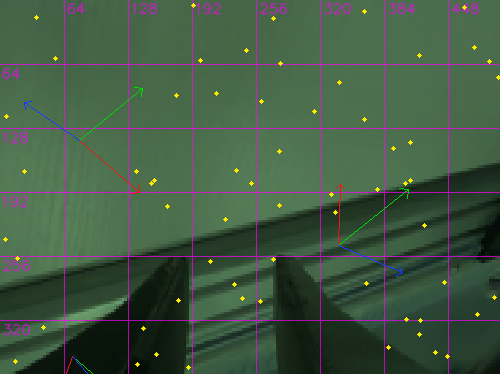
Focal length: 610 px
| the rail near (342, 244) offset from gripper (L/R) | 69 millimetres to the right |
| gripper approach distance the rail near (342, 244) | 132 millimetres |
